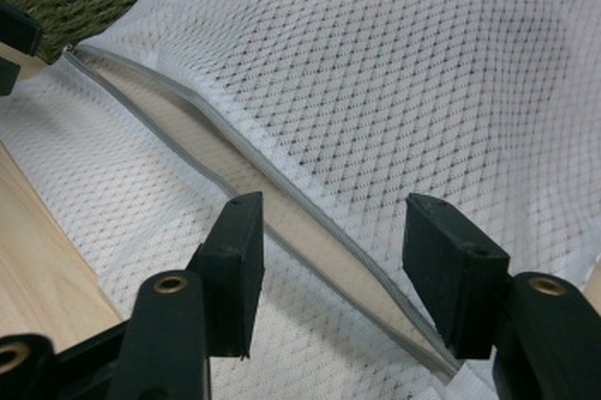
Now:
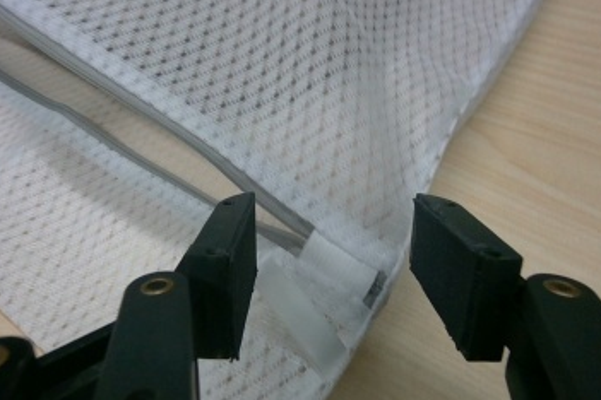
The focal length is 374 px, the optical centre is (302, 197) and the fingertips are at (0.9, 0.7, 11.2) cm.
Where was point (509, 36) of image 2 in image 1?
out of view
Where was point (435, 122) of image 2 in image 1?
[574, 268]
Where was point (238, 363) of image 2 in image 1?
out of view
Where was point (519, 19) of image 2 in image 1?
out of view
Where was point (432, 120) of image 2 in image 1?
[571, 266]
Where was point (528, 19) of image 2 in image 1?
out of view
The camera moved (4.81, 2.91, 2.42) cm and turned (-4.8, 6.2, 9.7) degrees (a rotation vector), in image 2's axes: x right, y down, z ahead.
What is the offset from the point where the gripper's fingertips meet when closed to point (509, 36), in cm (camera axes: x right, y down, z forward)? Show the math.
Same point in image 1: out of view, so can't triangulate
Estimated depth ≈ 20.3 cm
Right of the camera ≈ 11.4 cm
Down from the camera ≈ -8.9 cm
Offset = (right, down, depth) - fingertips = (11.4, -8.9, 20.3) - (0.9, 0.7, 11.2) = (10.5, -9.6, 9.1) cm
Is that point where the fingertips would close? no
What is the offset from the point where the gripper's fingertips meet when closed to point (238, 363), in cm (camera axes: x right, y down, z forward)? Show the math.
Same point in image 1: out of view, so can't triangulate
Estimated depth ≈ 13.5 cm
Right of the camera = (x - centre x) × depth / focal length = (238 - 302) × 13.5 / 374 = -2.3 cm
Down from the camera = (y - centre y) × depth / focal length = (363 - 197) × 13.5 / 374 = 6.0 cm
Offset = (right, down, depth) - fingertips = (-2.3, 6.0, 13.5) - (0.9, 0.7, 11.2) = (-3.2, 5.3, 2.3) cm
Is that point where the fingertips would close? no
